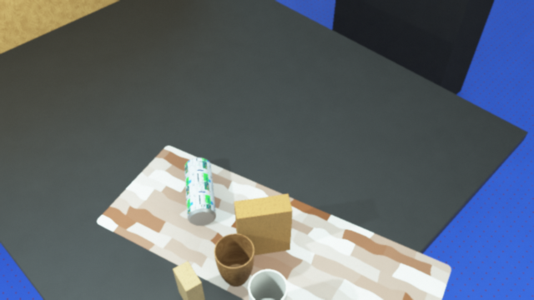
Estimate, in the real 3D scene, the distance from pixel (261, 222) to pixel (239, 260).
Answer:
10 centimeters.
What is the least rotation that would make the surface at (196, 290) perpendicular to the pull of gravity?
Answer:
89°.
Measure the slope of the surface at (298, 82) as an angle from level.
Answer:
0°.
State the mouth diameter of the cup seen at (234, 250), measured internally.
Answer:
6 centimeters.
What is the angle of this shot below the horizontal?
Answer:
47°.
